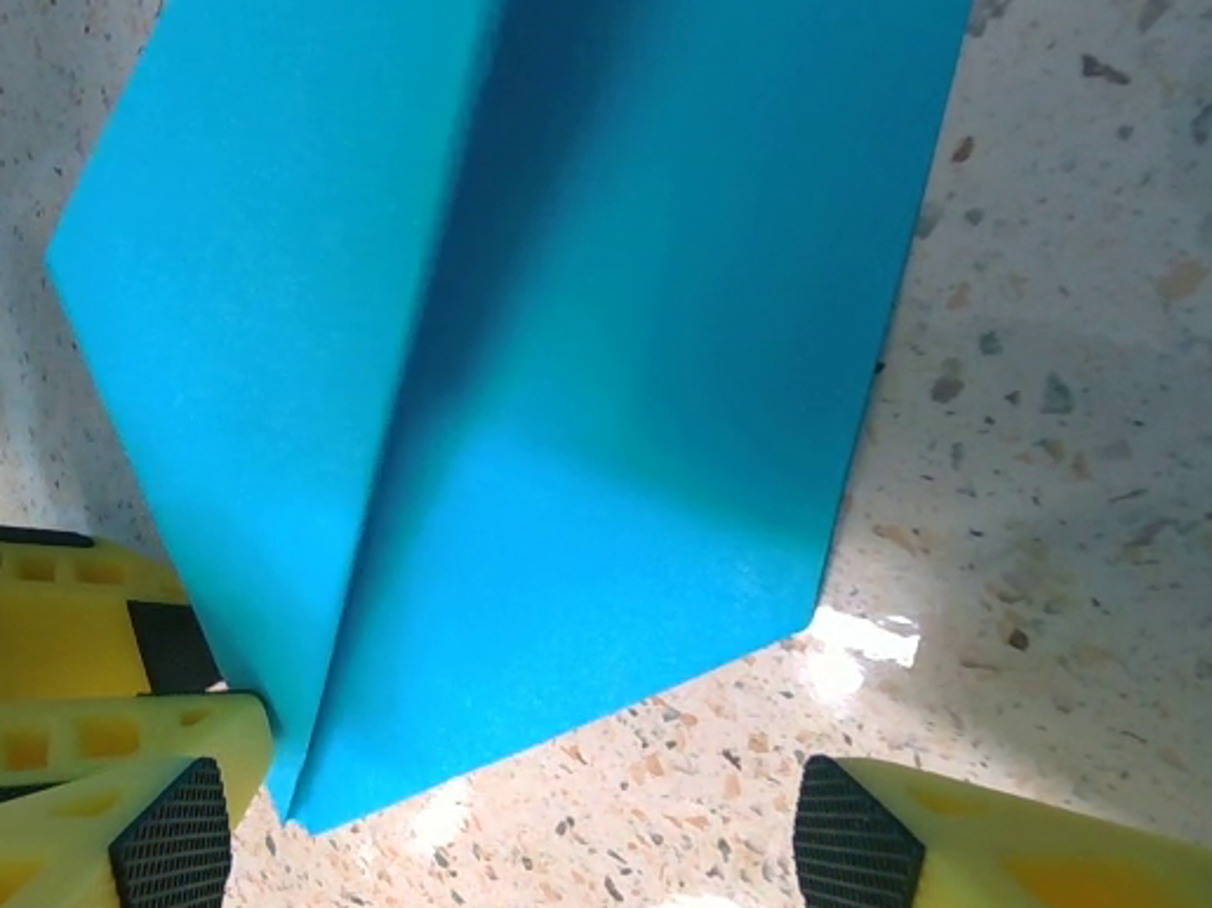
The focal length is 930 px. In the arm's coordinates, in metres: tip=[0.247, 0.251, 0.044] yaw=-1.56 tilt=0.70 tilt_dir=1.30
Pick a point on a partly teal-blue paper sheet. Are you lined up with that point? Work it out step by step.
Partly teal-blue paper sheet: pixel (481, 250)
Going straight down, the gripper lands at: (689, 660)
Error right in the image ~ -0.027 m
Error up in the image ~ 0.052 m
Image right, in the arm's axes = (cos(yaw), sin(yaw)) = (cos(-1.56), sin(-1.56)) = (0.011, -1.000)
Image up, in the arm's axes = (-sin(yaw), cos(yaw)) = (1.000, 0.011)
Move = error right * image right + error up * image up = -0.027 * (0.011, -1.000) + 0.052 * (1.000, 0.011) = (0.052, 0.028) m
Target = tip + move = (0.247, 0.251) + (0.052, 0.028) = (0.299, 0.279) m
Distance to move = sqrt(0.052**2 + 0.028**2) = 0.059 m
Lined up (within 0.02 m)? 0.059 >= 0.02, so no
